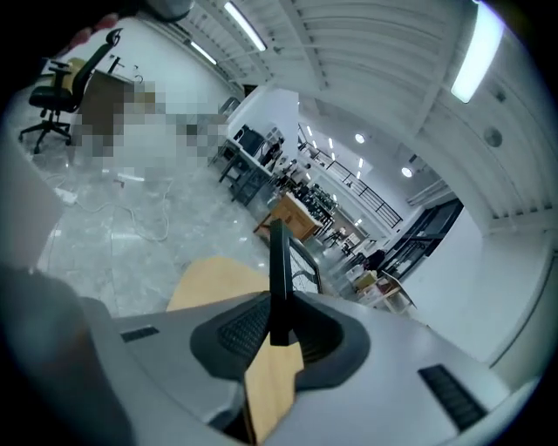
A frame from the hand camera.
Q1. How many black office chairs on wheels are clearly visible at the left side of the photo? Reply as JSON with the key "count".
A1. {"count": 1}

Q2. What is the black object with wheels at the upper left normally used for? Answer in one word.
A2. Sitting

Q3. Please verify whether the lens is less than 0.25 m from the table at (218, 280). Format: JSON
A3. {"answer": false}

Q4. Could you work out the distance between the table at (218, 280) and the point at (224, 185)? I need it in meters. Format: JSON
A4. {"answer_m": 2.47}

Q5. Is it the point at (224, 185) or the point at (196, 285) that's farther from the camera? Format: JSON
A5. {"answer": "point at (224, 185)"}

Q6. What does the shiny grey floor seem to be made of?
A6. Polished stone or tile

Q7. In this picture, how far from the camera is the point at (256, 181)? I need it in meters. Format: JSON
A7. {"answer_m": 2.35}

